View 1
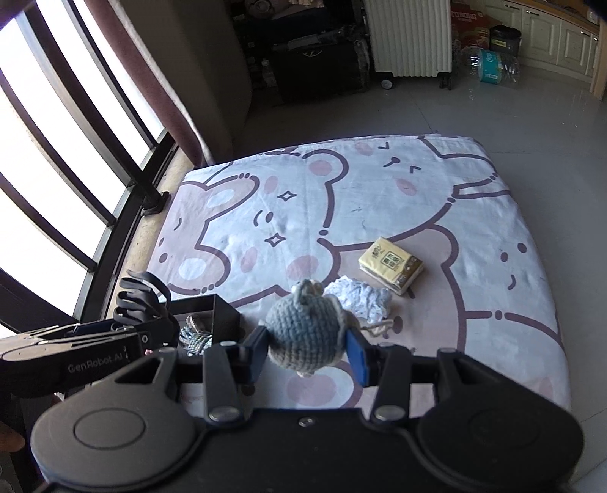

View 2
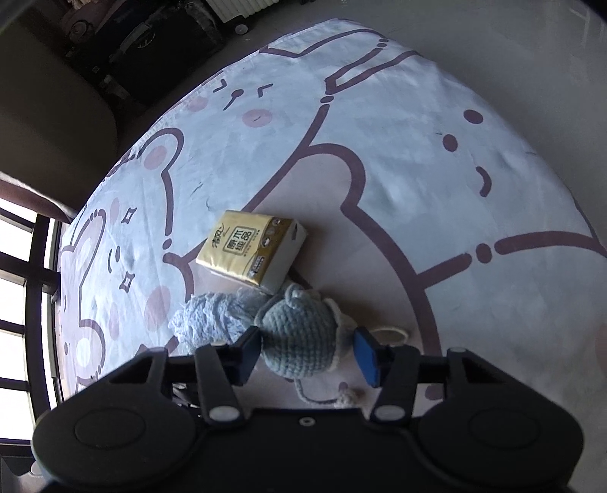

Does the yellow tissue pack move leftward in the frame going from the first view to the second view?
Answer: yes
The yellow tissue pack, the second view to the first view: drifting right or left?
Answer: right
